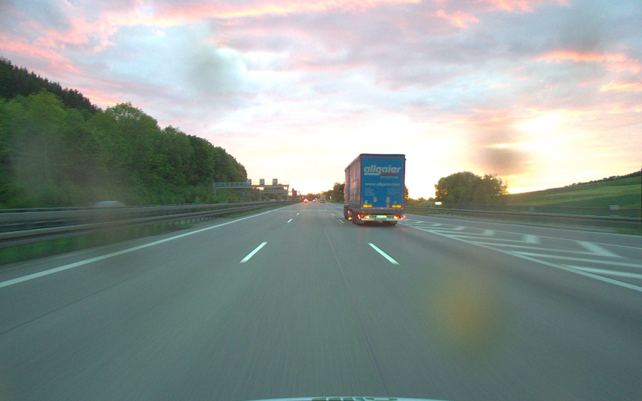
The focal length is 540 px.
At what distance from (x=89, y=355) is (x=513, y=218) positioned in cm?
3676

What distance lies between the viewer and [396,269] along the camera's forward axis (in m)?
11.8

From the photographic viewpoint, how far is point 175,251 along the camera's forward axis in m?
15.7

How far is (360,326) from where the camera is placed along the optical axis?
21.4 feet

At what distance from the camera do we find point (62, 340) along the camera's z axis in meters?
5.80

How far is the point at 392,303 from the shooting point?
25.9 feet

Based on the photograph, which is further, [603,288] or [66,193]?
[66,193]

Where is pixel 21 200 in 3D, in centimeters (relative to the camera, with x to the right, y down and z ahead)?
(-3672, 35, 6506)

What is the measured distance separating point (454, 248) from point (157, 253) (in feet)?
29.2

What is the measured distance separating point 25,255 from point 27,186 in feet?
212

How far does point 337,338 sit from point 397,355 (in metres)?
0.87

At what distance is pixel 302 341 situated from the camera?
581 cm

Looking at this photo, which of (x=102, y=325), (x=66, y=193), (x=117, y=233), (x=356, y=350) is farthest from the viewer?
(x=66, y=193)

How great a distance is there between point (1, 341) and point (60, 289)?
3.32m

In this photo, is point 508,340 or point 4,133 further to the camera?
point 4,133

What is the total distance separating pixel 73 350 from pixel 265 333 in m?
1.99

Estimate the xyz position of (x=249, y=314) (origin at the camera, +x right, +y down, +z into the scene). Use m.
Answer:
(-1.01, 1.47, 7.09)

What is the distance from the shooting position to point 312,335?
20.1 ft

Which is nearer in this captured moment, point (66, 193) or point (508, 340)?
point (508, 340)

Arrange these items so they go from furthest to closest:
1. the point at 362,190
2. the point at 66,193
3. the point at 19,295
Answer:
the point at 66,193
the point at 362,190
the point at 19,295

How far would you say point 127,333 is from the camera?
612 centimetres

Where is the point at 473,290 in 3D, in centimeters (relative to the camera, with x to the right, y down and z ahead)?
(246, 148, 900)

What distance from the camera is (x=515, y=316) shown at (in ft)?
23.4
